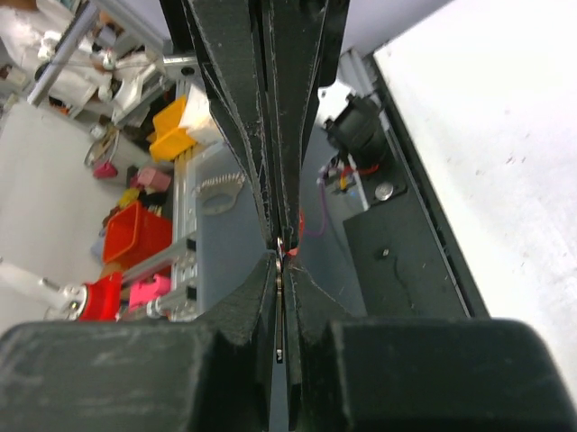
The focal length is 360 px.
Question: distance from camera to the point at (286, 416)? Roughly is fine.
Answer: Close to 55 cm.

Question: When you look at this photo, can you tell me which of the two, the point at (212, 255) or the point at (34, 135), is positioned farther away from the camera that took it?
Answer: It would be the point at (34, 135).

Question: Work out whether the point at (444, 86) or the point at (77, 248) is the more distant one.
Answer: The point at (77, 248) sits farther back.

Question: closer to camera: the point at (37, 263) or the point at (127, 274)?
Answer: The point at (127, 274) is the nearer one.

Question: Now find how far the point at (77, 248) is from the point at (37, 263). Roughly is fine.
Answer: It comes to 27 cm.

